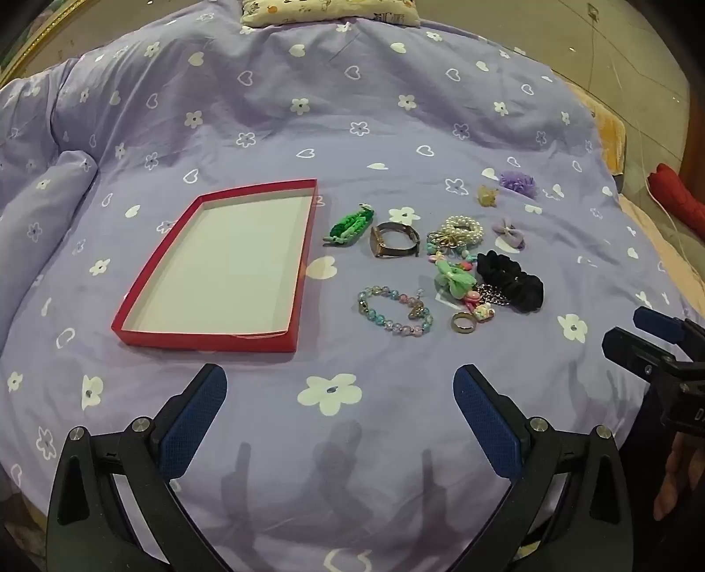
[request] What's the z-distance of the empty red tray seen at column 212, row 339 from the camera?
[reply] 0.209 metres
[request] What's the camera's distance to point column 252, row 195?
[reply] 0.413 metres
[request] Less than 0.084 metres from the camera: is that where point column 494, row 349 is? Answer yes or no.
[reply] No
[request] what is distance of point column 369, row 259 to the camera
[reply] 0.299 metres
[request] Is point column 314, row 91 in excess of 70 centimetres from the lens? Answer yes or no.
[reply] No
